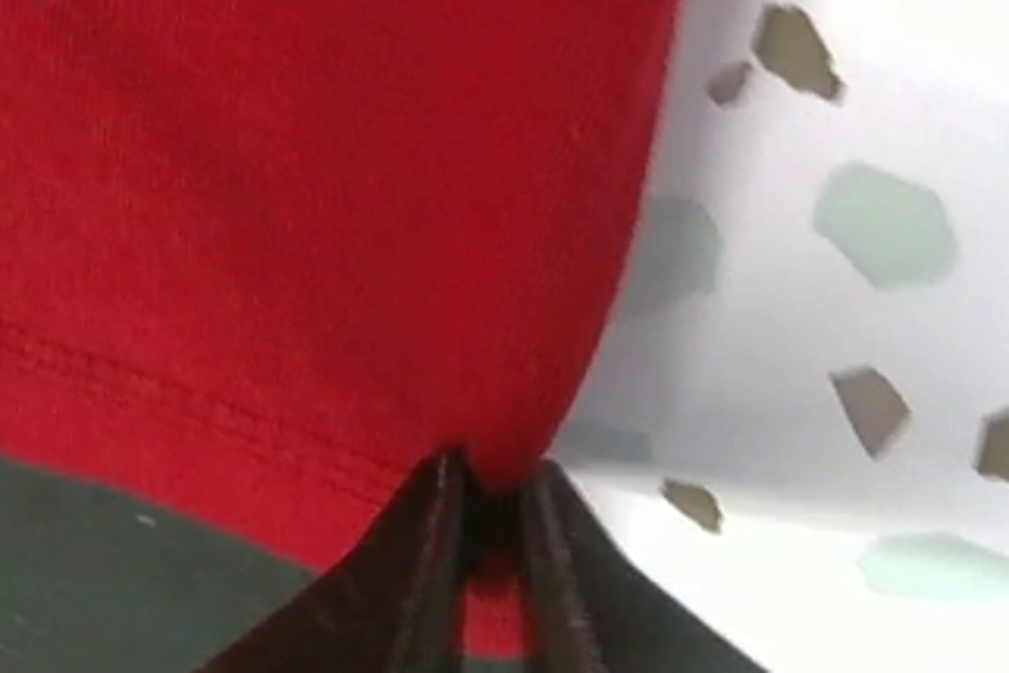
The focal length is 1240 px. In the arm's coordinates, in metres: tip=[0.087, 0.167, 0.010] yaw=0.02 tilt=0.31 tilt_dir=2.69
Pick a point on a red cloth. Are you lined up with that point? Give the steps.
Red cloth: pixel (76, 7)
Where the gripper would land: (489, 480)
Gap right in the image ≈ -0.042 m
Gap up in the image ≈ 0.057 m
Image right, in the arm's axes = (cos(yaw), sin(yaw)) = (cos(0.02), sin(0.02)) = (1.000, 0.020)
Image up, in the arm's axes = (-sin(yaw), cos(yaw)) = (-0.020, 1.000)
Move = gap right * image right + gap up * image up = -0.042 * (1.000, 0.020) + 0.057 * (-0.020, 1.000) = (-0.043, 0.056) m
Target = tip + move = (0.087, 0.167) + (-0.043, 0.056) = (0.044, 0.223) m
Length of the move = sqrt((-0.043)^2 + 0.056^2) = 0.071 m
Lined up (within 0.02 m)? 0.071 >= 0.02, so no
